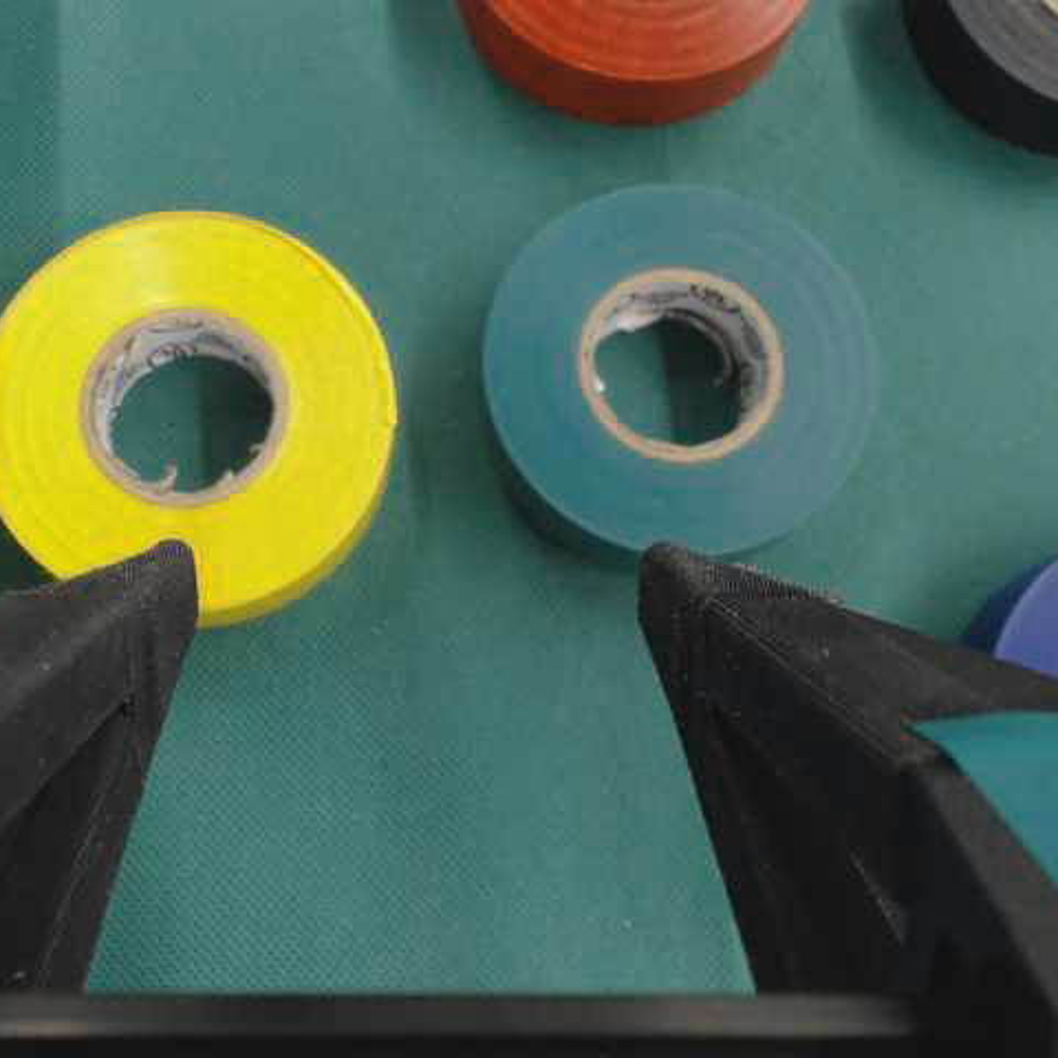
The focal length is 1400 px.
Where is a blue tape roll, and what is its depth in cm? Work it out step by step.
Location: (706, 258)
Opposite edges: (486, 370), (876, 370)
Apparent size = 876 - 486 = 390 px
True size ≈ 7.0 cm
Distance = focal length × true size / apparent size = 1400 × 7.0 / 390 = 25.1 cm
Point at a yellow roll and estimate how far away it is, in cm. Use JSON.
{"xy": [157, 287], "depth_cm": 25.0}
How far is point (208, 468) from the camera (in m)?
0.259
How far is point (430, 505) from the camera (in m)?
0.260
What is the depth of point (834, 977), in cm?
11.6
